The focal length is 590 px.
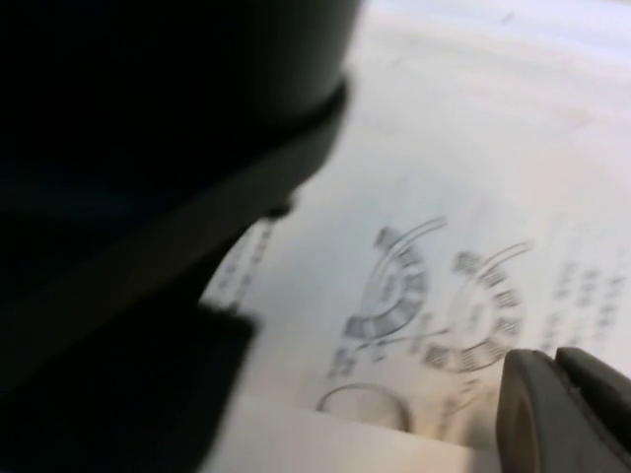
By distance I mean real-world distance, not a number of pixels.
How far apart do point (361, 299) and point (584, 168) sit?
6.6cm

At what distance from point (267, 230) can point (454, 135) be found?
0.055 m

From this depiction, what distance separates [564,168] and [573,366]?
2.62 inches

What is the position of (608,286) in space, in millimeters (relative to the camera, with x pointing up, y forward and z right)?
(-10, 139, 69)

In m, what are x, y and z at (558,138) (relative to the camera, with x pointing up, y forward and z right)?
(0.027, 0.154, 0.063)

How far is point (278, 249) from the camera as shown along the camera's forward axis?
0.148m

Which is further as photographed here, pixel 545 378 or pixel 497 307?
pixel 497 307

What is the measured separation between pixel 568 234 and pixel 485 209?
0.066 feet

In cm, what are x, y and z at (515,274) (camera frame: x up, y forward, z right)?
(-0.7, 14.1, 4.8)

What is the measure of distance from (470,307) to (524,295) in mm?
13

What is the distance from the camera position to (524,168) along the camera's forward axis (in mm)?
152

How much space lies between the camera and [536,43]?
0.162 metres

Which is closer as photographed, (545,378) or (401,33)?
(545,378)

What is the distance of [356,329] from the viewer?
13.9 centimetres

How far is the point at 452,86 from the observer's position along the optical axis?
163 mm

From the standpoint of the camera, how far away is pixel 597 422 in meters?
0.084

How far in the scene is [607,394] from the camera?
3.60 inches

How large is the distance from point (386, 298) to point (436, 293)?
0.038ft

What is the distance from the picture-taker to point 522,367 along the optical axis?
0.335ft

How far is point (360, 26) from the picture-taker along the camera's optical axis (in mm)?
169

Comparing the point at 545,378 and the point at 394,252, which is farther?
the point at 394,252
